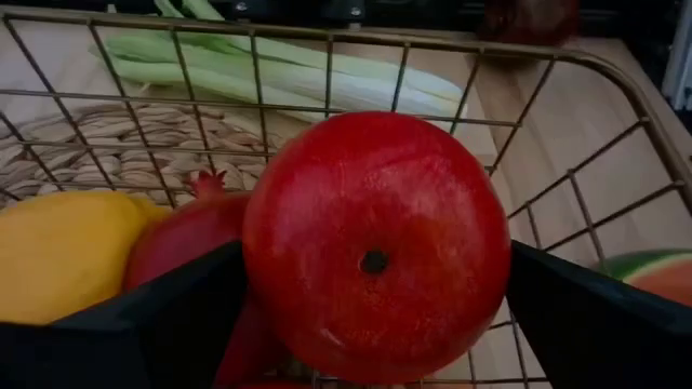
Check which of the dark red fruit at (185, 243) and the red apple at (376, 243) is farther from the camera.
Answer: The dark red fruit is farther.
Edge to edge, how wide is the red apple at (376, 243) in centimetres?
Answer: About 6.4 centimetres across.
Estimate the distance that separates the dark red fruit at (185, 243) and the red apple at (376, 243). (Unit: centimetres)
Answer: About 8.5 centimetres.
